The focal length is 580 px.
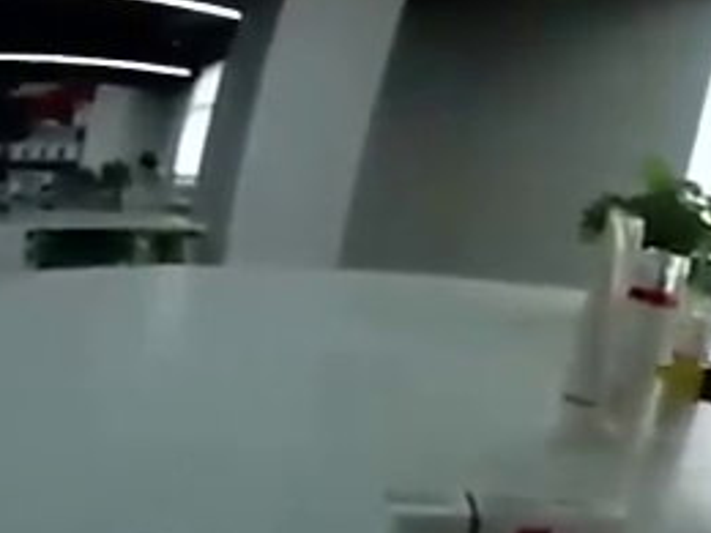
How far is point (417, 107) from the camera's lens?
12.485 feet

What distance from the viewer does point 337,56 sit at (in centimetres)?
312.2

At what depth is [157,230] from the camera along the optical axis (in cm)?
276.7

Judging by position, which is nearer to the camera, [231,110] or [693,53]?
[693,53]

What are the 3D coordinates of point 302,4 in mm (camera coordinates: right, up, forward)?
(-394, 1410, 2927)

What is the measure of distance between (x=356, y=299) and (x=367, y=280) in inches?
11.69

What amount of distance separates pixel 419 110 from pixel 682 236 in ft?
9.669

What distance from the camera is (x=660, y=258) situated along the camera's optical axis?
448 millimetres

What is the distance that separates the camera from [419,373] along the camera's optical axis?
1.918 ft

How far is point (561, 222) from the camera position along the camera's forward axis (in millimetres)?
2850

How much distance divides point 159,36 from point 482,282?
193.11 inches

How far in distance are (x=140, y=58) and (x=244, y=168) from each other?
10.333ft

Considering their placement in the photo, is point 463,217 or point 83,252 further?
point 463,217

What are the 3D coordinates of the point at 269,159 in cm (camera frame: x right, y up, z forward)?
(-48.1, 57.1, 305.7)

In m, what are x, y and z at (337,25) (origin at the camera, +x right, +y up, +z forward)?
(-0.197, 1.336, 3.072)

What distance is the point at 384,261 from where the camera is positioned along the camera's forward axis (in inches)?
151.81

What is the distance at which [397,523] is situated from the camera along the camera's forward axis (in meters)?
0.255

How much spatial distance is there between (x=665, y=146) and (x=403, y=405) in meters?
2.523

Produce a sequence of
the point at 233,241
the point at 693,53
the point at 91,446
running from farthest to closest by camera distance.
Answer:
the point at 233,241 > the point at 693,53 > the point at 91,446

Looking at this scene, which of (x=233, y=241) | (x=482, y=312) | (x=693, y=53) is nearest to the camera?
(x=482, y=312)

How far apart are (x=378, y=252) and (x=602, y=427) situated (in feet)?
11.448

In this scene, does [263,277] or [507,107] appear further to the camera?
[507,107]

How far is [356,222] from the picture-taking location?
409.5cm
